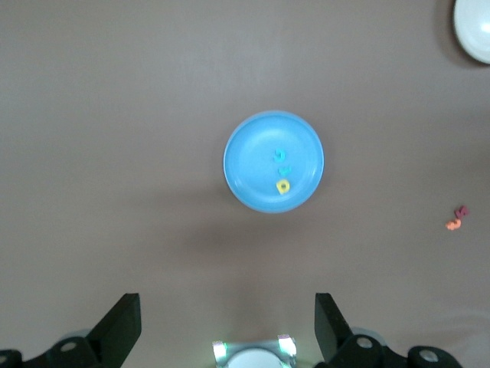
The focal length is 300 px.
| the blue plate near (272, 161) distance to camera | 601mm |
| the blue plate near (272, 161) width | 196mm |
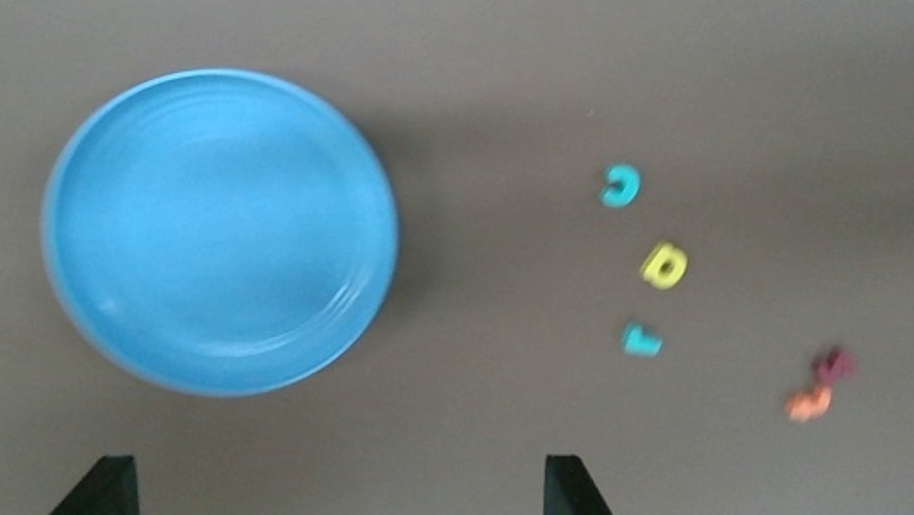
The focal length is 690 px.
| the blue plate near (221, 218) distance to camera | 415mm |
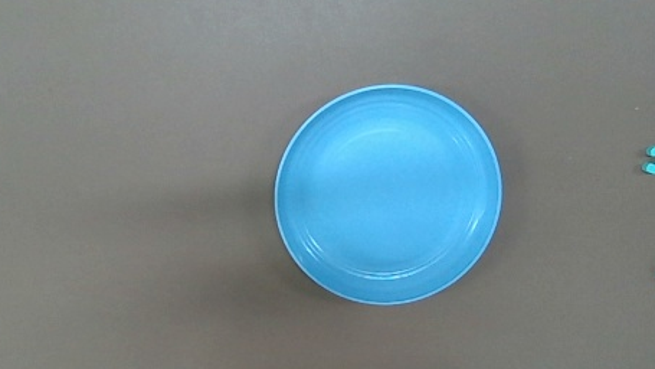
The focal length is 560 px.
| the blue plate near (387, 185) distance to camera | 504mm |
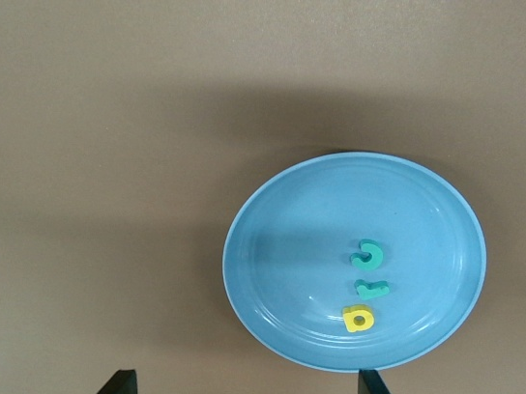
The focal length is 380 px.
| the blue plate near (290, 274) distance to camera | 314mm |
